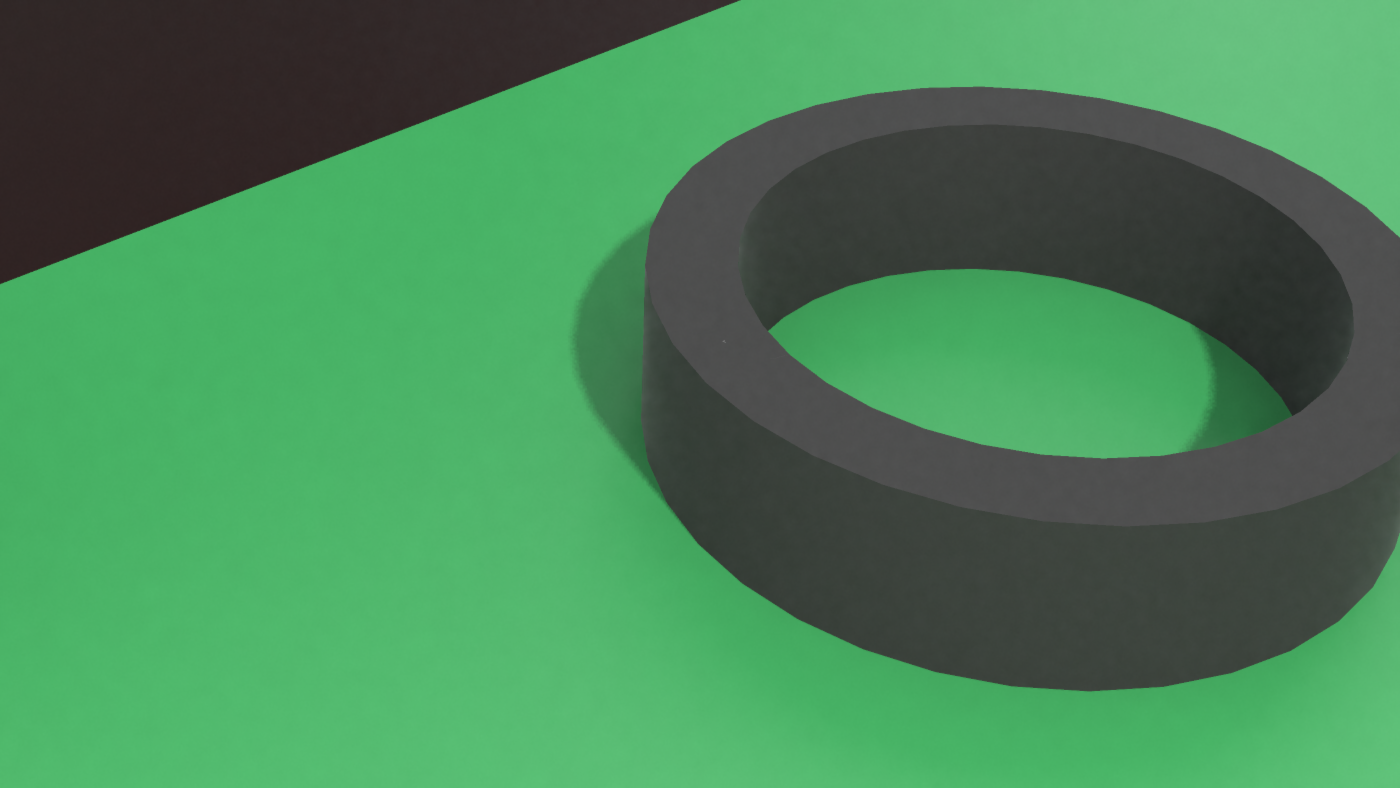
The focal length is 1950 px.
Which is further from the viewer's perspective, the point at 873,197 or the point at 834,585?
the point at 873,197

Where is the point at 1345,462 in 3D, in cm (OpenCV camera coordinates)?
(7.1, 0.8, 21.4)

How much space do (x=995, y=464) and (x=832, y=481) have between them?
0.058ft

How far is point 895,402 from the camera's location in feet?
0.854

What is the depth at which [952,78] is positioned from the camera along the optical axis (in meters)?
0.338

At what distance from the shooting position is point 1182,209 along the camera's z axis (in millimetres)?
271

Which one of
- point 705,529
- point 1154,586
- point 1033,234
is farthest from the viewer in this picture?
point 1033,234

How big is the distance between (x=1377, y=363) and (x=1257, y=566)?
35 millimetres

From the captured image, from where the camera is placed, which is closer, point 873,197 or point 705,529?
point 705,529

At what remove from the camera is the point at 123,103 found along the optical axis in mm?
649

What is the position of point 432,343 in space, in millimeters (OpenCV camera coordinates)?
(-37, -7, 267)

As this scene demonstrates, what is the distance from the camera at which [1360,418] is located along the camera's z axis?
0.723ft

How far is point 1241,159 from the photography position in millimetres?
268

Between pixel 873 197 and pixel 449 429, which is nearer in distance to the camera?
pixel 449 429

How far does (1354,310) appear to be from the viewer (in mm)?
239

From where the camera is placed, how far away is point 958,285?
11.19 inches

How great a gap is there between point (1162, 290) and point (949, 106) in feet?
0.133

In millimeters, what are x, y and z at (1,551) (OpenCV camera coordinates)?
(-82, 19, 229)

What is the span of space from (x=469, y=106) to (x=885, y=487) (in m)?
0.141

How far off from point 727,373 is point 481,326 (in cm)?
5.9

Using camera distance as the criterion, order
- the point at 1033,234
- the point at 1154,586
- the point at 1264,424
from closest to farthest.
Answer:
the point at 1154,586, the point at 1264,424, the point at 1033,234

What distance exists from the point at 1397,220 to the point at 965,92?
0.076 metres

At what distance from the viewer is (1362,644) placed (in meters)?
0.225
